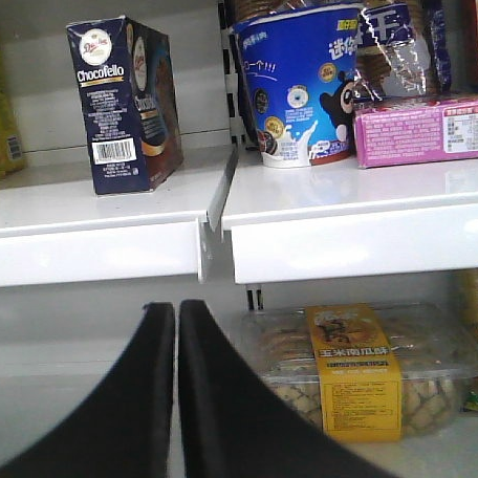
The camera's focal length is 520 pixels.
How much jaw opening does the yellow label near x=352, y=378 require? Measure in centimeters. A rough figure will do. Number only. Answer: 7
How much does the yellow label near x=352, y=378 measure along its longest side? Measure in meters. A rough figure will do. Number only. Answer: 0.15
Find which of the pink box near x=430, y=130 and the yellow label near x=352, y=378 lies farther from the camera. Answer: yellow label
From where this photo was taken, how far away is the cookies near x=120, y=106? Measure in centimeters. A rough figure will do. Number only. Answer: 35
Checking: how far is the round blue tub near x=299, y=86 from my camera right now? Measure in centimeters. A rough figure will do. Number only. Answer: 36
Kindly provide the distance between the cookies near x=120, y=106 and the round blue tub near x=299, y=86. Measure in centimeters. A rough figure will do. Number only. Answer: 13
